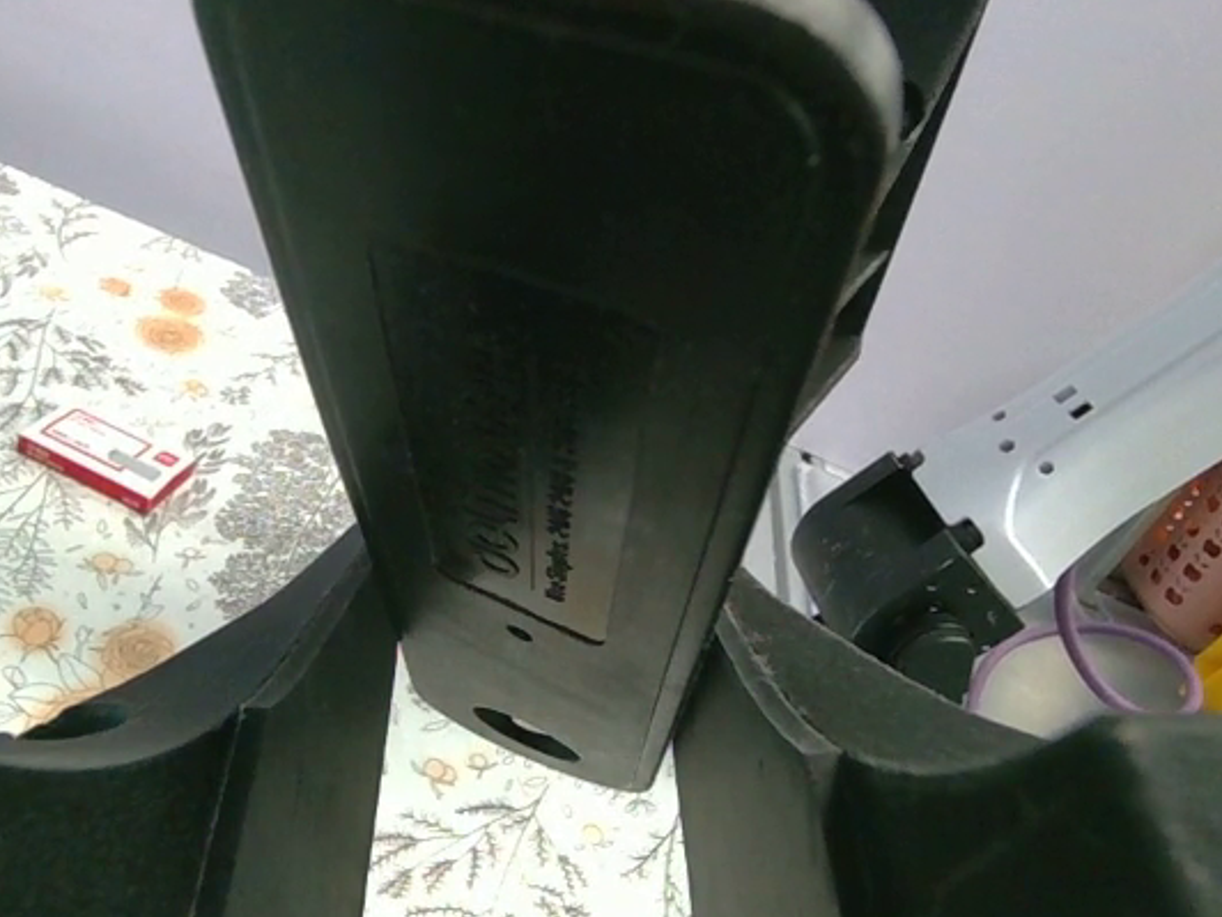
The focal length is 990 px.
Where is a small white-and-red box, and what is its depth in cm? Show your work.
Pixel: (122, 465)
Edge pixels: (40, 421), (176, 489)
Span in pixels = √((176 − 40)² + (489 − 421)²) = 152 px
Real span ≈ 7.2 cm
Depth = focal length × real span ÷ span in pixels = 990 × 7.2 ÷ 152 = 46.9 cm
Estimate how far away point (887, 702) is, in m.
0.079
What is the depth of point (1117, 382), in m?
0.383
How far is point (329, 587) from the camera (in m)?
0.110
